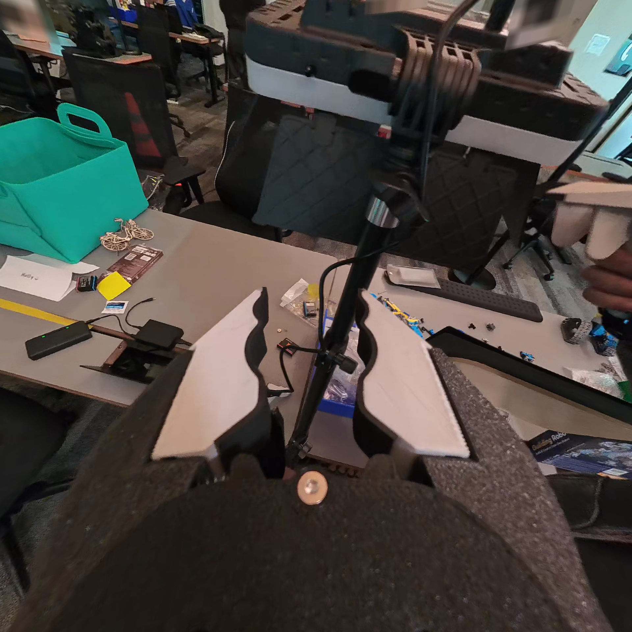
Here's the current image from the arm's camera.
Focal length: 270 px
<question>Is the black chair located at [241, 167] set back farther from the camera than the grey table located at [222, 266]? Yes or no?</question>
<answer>Yes.</answer>
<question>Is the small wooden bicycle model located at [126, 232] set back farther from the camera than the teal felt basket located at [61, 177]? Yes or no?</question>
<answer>Yes.</answer>
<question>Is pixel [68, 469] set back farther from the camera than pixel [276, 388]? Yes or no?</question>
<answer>Yes.</answer>
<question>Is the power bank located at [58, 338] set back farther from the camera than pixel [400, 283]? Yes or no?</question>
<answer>No.</answer>
